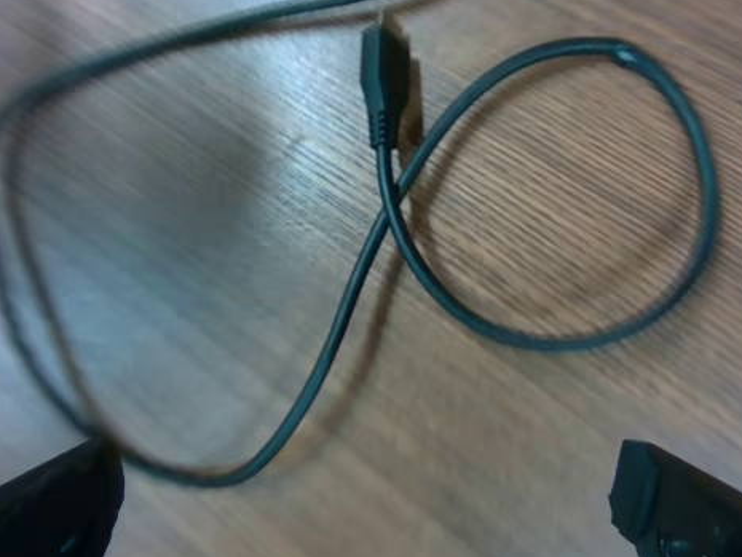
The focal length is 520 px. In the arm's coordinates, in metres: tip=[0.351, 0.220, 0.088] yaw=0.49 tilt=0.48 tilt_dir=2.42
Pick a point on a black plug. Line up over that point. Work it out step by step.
Black plug: at (383, 47)
Where the gripper would land: (426, 375)
Error right in the picture ≈ -0.014 m
Error up in the picture ≈ 0.118 m
Picture right, in the arm's axes = (cos(yaw), sin(yaw)) = (cos(0.49), sin(0.49)) = (0.882, 0.471)
Picture up, in the arm's axes = (-sin(yaw), cos(yaw)) = (-0.471, 0.882)
Move = error right * picture right + error up * picture up = -0.014 * (0.882, 0.471) + 0.118 * (-0.471, 0.882) = (-0.068, 0.097) m
New position = tip + move = (0.351, 0.220) + (-0.068, 0.097) = (0.283, 0.317) m
Length of the move = sqrt((-0.068)^2 + 0.097^2) = 0.118 m
Lined up already (within 0.02 m)? 0.118 >= 0.02, so no
